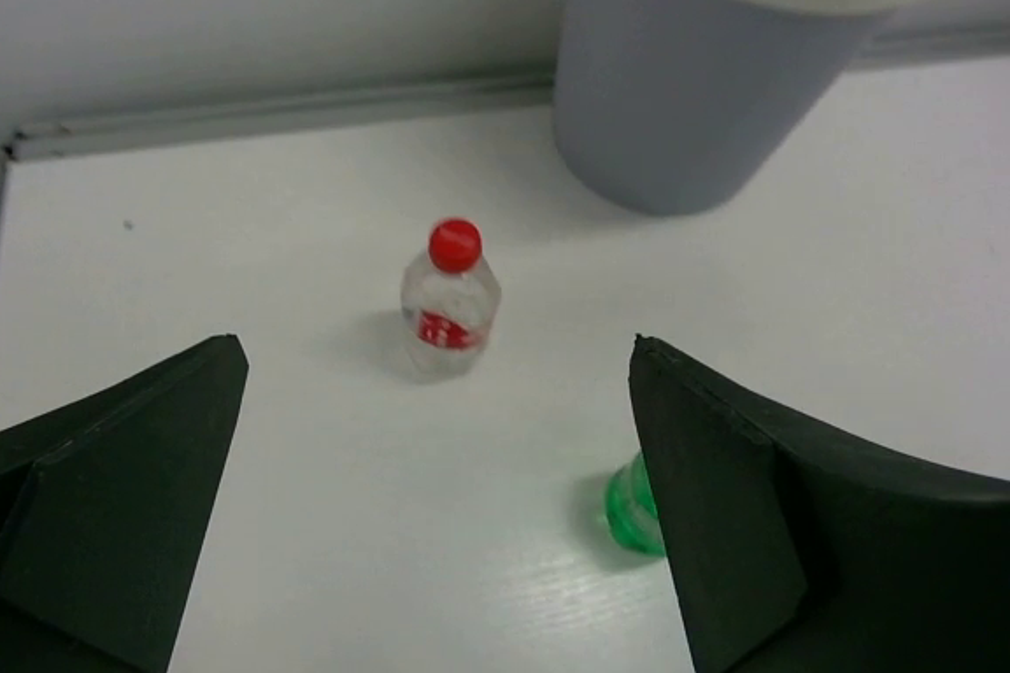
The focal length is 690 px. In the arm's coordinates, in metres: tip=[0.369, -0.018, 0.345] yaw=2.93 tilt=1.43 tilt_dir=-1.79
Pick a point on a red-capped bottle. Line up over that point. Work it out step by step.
Red-capped bottle: pixel (451, 291)
Where the gripper would land: (424, 580)
Offset right in the picture ≈ 0.013 m
Offset up in the picture ≈ 0.141 m
Picture right, in the arm's axes = (cos(yaw), sin(yaw)) = (cos(2.93), sin(2.93)) = (-0.978, 0.210)
Picture up, in the arm's axes = (-sin(yaw), cos(yaw)) = (-0.210, -0.978)
Move = offset right * picture right + offset up * picture up = 0.013 * (-0.978, 0.210) + 0.141 * (-0.210, -0.978) = (-0.042, -0.135) m
Goal = tip + move = (0.369, -0.018) + (-0.042, -0.135) = (0.327, -0.153) m
Length of the move = sqrt((-0.042)^2 + (-0.135)^2) = 0.141 m
Already lined up (within 0.02 m)? 0.141 >= 0.02, so no
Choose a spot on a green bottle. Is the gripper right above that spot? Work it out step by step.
Green bottle: pixel (632, 507)
Where the gripper would land: (424, 580)
Offset right in the picture ≈ 0.120 m
Offset up in the picture ≈ 0.030 m
Picture right, in the arm's axes = (cos(yaw), sin(yaw)) = (cos(2.93), sin(2.93)) = (-0.978, 0.210)
Picture up, in the arm's axes = (-sin(yaw), cos(yaw)) = (-0.210, -0.978)
Move = offset right * picture right + offset up * picture up = 0.120 * (-0.978, 0.210) + 0.030 * (-0.210, -0.978) = (-0.124, -0.004) m
Goal = tip + move = (0.369, -0.018) + (-0.124, -0.004) = (0.245, -0.022) m
Length of the move = sqrt((-0.124)^2 + (-0.004)^2) = 0.124 m
Lined up (within 0.02 m)? 0.124 >= 0.02, so no
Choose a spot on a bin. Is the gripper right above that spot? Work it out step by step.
Bin: pixel (709, 34)
Where the gripper would land: (424, 580)
Offset right in the picture ≈ 0.160 m
Offset up in the picture ≈ 0.264 m
Picture right, in the arm's axes = (cos(yaw), sin(yaw)) = (cos(2.93), sin(2.93)) = (-0.978, 0.210)
Picture up, in the arm's axes = (-sin(yaw), cos(yaw)) = (-0.210, -0.978)
Move = offset right * picture right + offset up * picture up = 0.160 * (-0.978, 0.210) + 0.264 * (-0.210, -0.978) = (-0.212, -0.225) m
Goal = tip + move = (0.369, -0.018) + (-0.212, -0.225) = (0.157, -0.243) m
Length of the move = sqrt((-0.212)^2 + (-0.225)^2) = 0.309 m
Lined up (within 0.02 m)? 0.309 >= 0.02, so no
